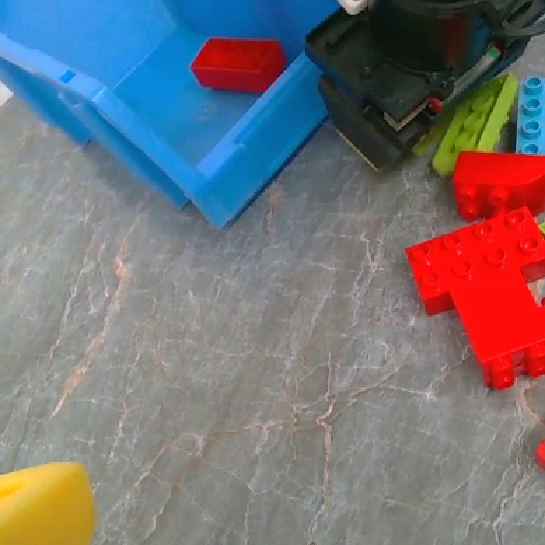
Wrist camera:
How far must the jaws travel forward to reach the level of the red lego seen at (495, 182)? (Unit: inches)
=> Still 7.7 in.
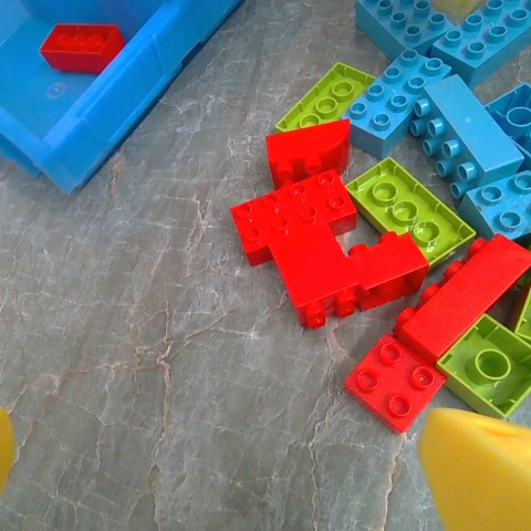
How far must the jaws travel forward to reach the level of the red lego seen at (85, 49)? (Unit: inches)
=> Still 12.5 in.
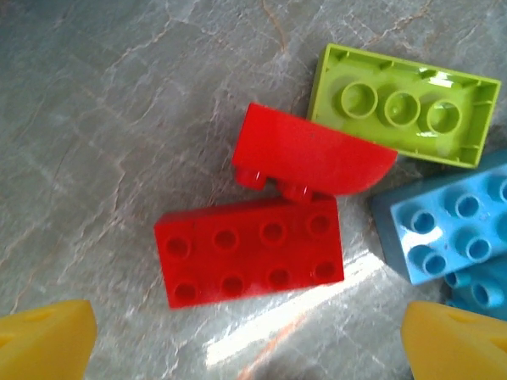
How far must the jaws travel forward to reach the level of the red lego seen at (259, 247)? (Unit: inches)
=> Still 1.0 in.
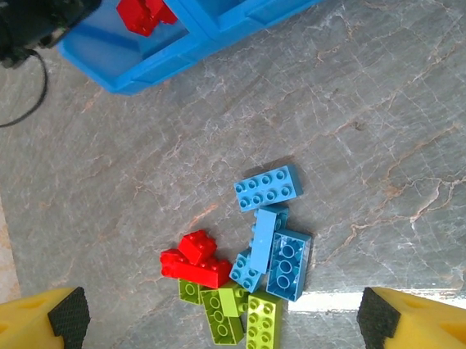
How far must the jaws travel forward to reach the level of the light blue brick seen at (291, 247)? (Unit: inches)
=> Still 7.0 in.
